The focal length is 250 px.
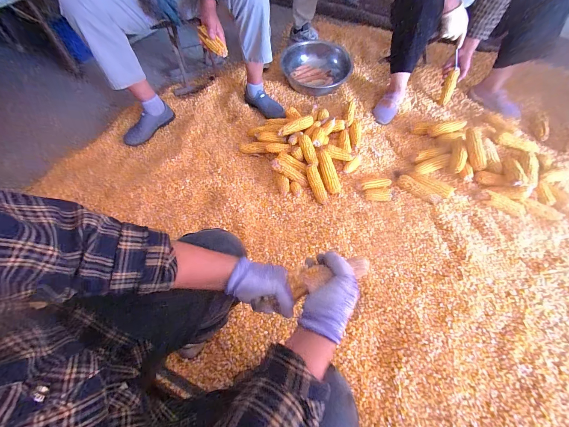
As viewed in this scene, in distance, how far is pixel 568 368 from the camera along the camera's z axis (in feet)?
2.033

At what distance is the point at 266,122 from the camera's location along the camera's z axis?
1.122m

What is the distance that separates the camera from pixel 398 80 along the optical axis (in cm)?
110.4

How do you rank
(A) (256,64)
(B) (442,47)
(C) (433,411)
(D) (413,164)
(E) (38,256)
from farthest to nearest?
(B) (442,47) → (A) (256,64) → (D) (413,164) → (C) (433,411) → (E) (38,256)

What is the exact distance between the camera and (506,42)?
1.080 meters

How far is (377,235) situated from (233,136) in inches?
29.31

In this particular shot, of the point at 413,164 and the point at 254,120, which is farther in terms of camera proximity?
the point at 254,120

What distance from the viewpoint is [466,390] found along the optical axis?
613 mm

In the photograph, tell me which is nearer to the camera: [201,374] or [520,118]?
[201,374]

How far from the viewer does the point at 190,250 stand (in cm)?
36.2

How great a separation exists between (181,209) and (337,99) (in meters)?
0.914

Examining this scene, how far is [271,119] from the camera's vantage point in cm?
113.2

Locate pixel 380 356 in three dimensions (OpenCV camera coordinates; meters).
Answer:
(0.255, 0.381, 0.667)

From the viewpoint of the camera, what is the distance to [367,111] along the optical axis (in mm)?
1187

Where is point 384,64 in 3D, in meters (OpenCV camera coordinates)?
(0.559, -0.835, 1.398)

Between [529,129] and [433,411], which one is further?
[529,129]

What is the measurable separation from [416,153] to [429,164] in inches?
2.94

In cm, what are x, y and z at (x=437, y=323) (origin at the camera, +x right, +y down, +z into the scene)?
(41.8, 30.0, 68.2)

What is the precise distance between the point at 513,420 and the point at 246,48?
4.627ft

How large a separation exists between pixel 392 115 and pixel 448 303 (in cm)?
83.3

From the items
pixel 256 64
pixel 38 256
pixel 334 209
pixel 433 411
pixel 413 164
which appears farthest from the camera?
pixel 256 64

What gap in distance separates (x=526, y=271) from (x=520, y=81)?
2.943ft

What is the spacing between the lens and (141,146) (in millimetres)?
1132
